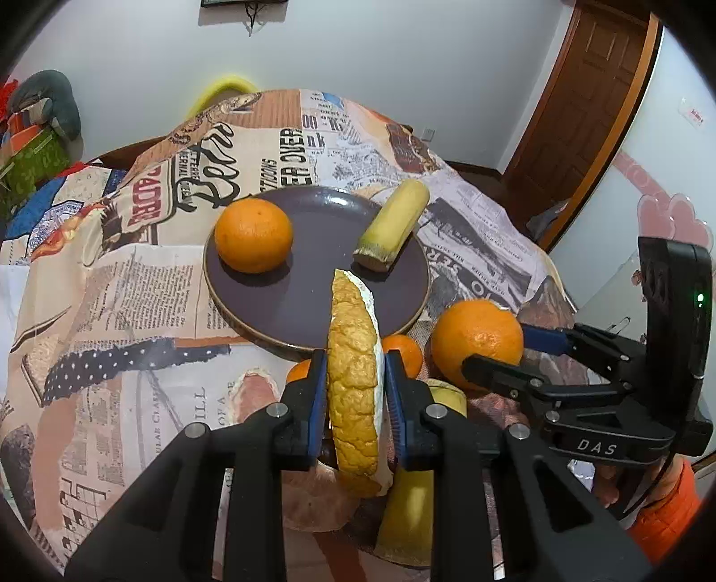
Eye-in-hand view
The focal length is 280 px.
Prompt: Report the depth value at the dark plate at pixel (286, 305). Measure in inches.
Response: 7.9 in

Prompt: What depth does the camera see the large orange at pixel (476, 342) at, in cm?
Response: 15.9 cm

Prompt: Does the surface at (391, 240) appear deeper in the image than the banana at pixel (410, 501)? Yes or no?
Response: yes

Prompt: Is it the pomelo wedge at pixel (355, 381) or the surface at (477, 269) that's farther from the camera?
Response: the surface at (477, 269)

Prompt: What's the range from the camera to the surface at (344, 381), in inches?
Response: 4.1 in

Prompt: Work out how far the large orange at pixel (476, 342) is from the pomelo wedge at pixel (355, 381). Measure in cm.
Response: 9.4 cm

